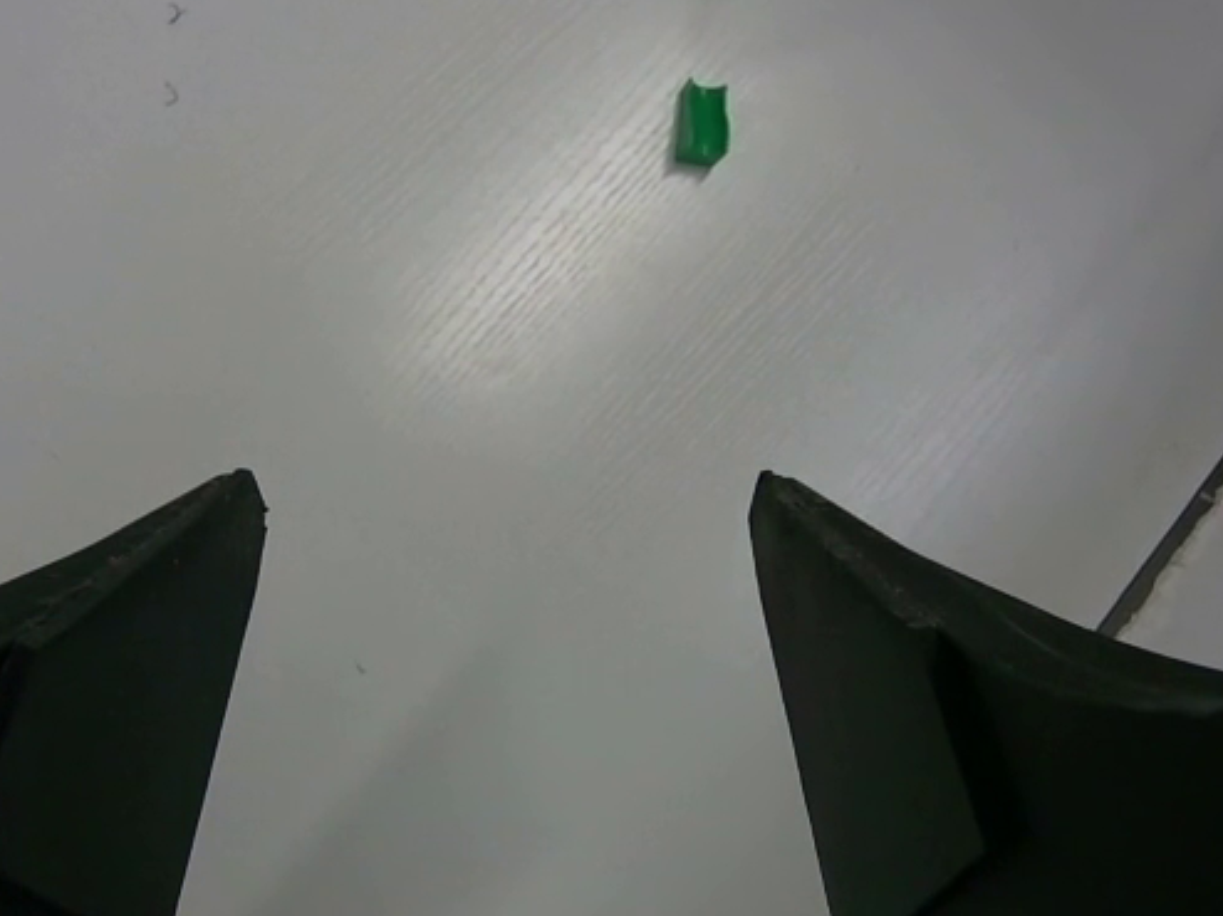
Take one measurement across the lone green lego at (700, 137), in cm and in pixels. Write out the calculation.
Real size ~ 3.4 cm
Edge pixels: (697, 169), (707, 85)
Size in the image = sqrt((707 - 697)**2 + (169 - 85)**2) = 85 px
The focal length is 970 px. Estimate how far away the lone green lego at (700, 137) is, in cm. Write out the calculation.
Distance from the camera = focal length * real size / size in the image = 970 * 3.4 / 85 = 38.8 cm
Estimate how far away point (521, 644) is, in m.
0.352
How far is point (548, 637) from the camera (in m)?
0.354
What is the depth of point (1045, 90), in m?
0.411
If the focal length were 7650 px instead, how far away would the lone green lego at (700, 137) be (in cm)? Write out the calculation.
Distance from the camera = focal length * real size / size in the image = 7650 * 3.4 / 85 = 306.0 cm
